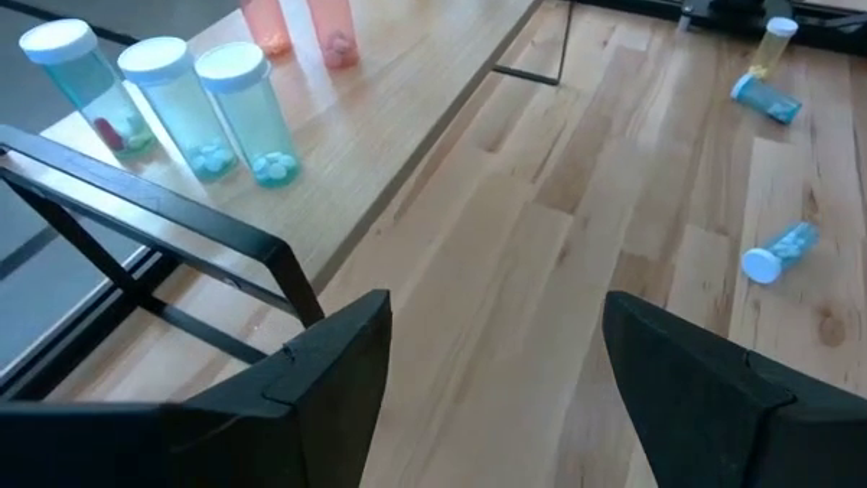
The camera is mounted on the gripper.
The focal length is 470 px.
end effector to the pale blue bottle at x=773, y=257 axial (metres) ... 0.216
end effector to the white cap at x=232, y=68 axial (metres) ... 0.103
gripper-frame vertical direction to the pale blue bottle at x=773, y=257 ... down
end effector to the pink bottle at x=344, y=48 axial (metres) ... 0.202
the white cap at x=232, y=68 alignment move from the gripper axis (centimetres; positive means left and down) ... [10.5, -5.3]
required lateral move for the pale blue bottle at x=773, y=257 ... right
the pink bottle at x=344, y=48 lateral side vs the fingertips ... left
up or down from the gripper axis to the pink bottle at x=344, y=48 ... up
